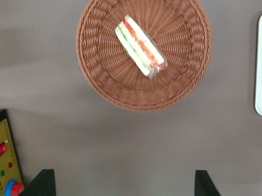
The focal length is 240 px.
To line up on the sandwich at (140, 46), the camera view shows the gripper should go up.
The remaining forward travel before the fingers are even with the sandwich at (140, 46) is 33 cm.
